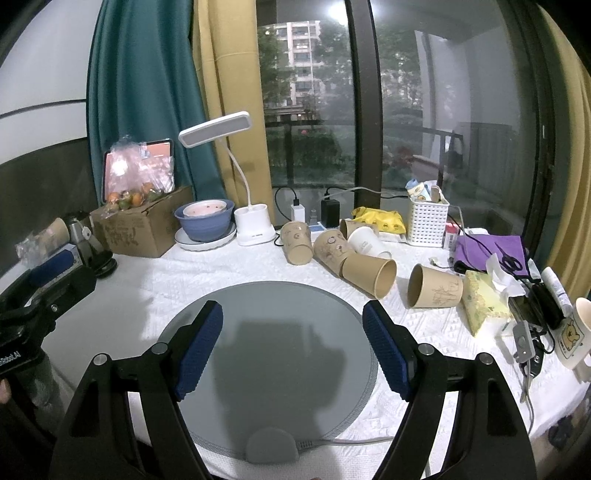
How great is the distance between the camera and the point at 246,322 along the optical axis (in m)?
0.327

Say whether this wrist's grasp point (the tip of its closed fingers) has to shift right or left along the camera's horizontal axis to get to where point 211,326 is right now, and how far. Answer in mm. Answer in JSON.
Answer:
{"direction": "left", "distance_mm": 39}

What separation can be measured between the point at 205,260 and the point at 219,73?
463 mm

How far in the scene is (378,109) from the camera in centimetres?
51.2

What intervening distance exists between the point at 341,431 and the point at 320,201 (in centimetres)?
51.6

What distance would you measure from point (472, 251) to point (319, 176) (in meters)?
0.494

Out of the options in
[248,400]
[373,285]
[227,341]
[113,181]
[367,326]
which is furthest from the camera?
[113,181]

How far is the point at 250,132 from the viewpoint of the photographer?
1.675ft

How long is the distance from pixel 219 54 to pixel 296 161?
402 millimetres

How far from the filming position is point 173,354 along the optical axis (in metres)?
0.068

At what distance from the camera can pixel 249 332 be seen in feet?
1.016

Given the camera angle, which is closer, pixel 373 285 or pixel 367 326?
pixel 367 326

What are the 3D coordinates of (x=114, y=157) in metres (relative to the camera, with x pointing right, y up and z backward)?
(-0.537, 0.255, -0.496)

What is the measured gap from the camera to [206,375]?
0.777 feet

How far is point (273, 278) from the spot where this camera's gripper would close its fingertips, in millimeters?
315

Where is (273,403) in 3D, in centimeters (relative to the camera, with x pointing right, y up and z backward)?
(-2.2, -18.0, -20.7)

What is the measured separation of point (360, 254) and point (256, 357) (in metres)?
0.241

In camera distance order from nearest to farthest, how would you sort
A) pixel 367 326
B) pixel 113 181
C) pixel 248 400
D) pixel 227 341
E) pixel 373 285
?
pixel 367 326, pixel 248 400, pixel 227 341, pixel 373 285, pixel 113 181

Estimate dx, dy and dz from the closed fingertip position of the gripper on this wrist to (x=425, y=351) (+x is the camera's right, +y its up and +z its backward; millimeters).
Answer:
(49, -5, 62)

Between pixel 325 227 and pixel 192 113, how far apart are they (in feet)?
1.517

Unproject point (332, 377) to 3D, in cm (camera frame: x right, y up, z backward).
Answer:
(4.8, -16.2, -23.5)

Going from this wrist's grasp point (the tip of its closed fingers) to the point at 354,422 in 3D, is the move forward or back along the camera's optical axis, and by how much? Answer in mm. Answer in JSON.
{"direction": "forward", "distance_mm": 48}

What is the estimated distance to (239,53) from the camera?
1.282ft

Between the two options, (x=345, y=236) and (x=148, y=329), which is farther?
(x=345, y=236)

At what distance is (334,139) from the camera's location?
63.7cm

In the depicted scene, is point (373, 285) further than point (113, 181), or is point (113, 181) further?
point (113, 181)

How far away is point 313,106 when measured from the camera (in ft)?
1.956
